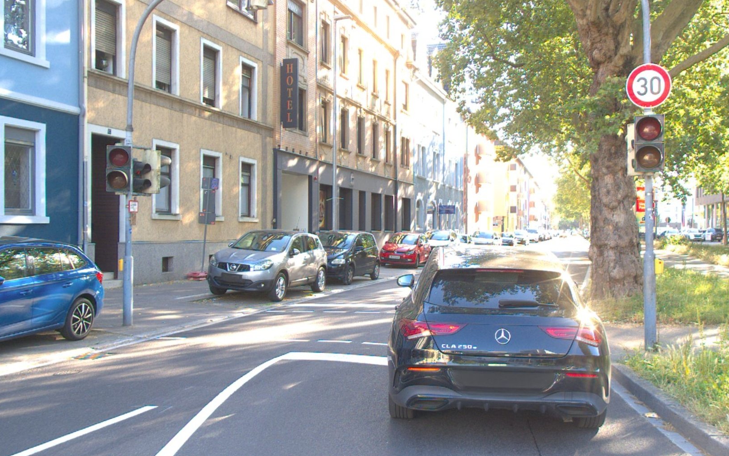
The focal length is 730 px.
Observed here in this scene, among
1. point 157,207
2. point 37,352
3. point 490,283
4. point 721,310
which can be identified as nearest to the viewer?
point 490,283

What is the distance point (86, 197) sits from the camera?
17454 millimetres

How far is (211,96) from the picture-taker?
23468 mm

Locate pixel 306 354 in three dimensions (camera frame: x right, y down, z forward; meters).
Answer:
(-0.76, 1.57, 9.46)

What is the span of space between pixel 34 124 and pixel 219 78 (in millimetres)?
8444

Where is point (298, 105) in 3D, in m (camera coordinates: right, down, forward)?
(-2.72, -4.86, 30.15)

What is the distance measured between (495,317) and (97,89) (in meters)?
15.3

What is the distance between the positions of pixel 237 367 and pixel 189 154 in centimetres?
1426

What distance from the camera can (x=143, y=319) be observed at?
13.5 meters

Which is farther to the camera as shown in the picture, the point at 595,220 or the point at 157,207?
the point at 157,207

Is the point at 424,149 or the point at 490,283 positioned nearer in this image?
the point at 490,283

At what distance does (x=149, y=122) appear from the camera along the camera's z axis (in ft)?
65.8

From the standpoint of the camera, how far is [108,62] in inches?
751

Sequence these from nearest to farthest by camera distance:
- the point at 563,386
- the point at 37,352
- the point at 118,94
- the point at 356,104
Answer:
the point at 563,386
the point at 37,352
the point at 118,94
the point at 356,104

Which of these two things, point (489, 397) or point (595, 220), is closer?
point (489, 397)

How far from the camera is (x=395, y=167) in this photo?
4361 centimetres

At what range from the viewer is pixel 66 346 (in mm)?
10750

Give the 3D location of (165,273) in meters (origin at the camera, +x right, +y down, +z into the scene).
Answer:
(-5.63, 1.22, 20.62)

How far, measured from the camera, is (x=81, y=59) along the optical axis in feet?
57.1

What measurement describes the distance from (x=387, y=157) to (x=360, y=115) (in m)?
5.86

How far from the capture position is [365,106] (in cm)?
3811

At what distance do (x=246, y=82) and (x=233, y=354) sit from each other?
17.9 meters

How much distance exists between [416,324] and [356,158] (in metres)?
31.6
